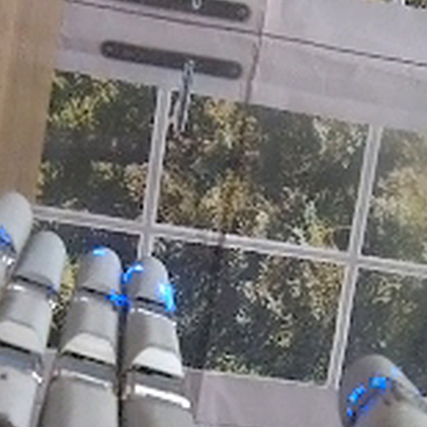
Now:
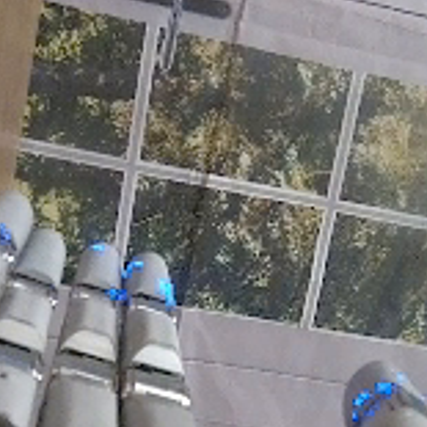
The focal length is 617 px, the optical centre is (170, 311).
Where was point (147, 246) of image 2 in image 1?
hidden
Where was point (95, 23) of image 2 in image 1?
[106, 89]
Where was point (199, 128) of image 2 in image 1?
[214, 188]
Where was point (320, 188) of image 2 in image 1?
[341, 244]
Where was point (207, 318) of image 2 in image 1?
[229, 380]
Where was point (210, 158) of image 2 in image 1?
[226, 218]
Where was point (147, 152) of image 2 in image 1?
[162, 215]
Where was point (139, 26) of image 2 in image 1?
[150, 90]
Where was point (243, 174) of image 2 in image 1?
[261, 233]
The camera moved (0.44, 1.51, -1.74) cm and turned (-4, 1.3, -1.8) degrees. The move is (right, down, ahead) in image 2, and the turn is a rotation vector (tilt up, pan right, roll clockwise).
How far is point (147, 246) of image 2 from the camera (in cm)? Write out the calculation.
Same point in image 1: hidden, so can't triangulate
Depth ~ 58.6 cm
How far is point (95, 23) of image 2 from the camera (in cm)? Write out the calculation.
Same point in image 1: (106, 89)
Lens distortion: small, but non-square pixels can throw off triangulation
Depth ~ 54.2 cm
